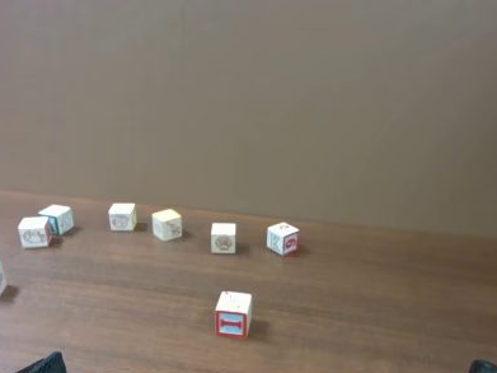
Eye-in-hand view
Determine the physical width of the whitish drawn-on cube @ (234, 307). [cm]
About 3.3 cm
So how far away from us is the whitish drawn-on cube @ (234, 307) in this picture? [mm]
About 378 mm
